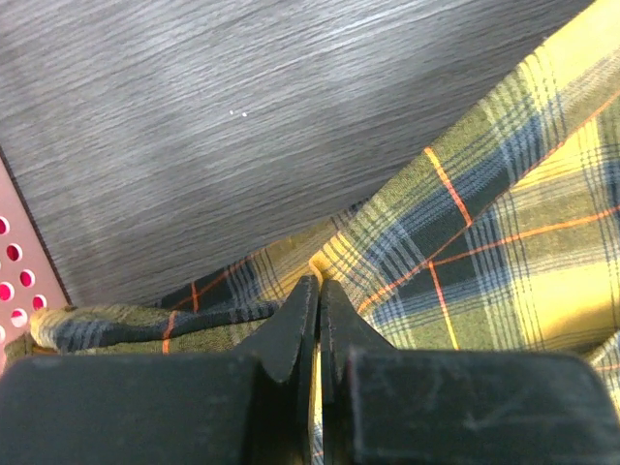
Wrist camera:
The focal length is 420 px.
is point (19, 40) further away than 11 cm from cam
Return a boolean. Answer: true
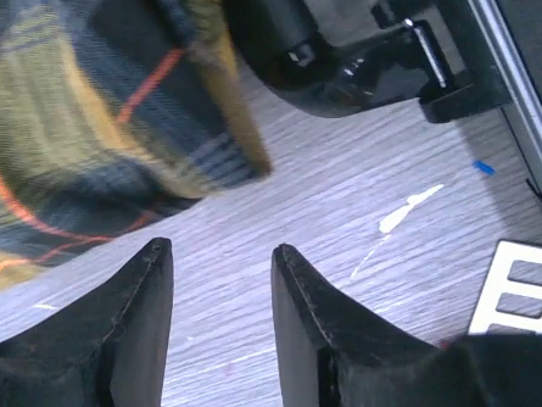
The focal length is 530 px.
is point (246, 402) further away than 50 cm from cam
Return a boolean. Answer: false
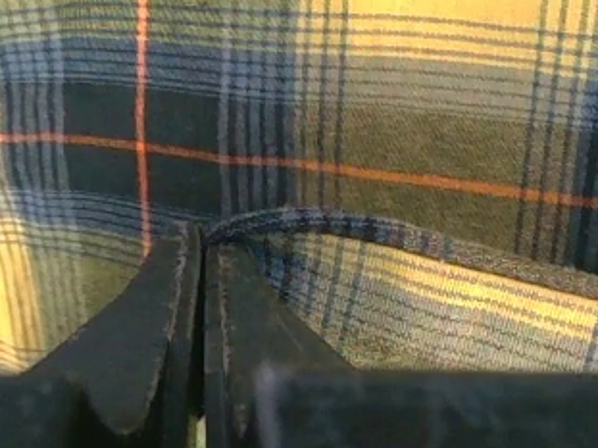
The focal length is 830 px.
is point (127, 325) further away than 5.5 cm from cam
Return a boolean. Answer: true
